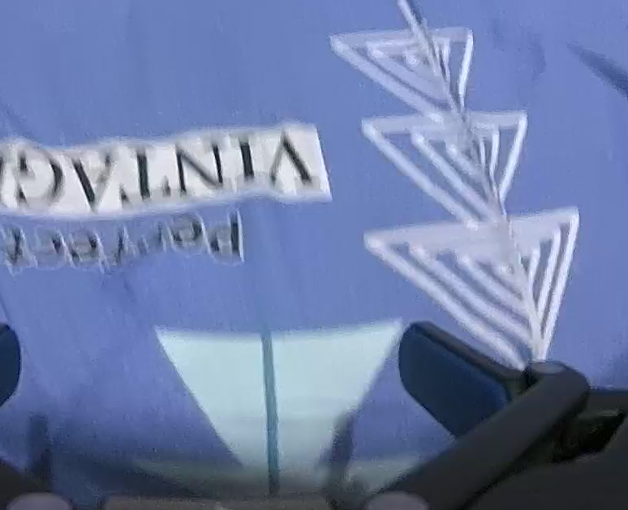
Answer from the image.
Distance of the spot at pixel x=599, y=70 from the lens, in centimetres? 28.3 cm
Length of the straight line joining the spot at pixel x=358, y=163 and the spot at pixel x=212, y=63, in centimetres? 9.0 cm
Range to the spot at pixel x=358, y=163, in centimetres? 25.2 cm
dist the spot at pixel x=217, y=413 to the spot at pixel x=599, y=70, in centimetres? 25.1 cm
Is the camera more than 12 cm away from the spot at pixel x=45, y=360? yes
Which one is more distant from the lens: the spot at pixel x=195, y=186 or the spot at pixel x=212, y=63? the spot at pixel x=212, y=63
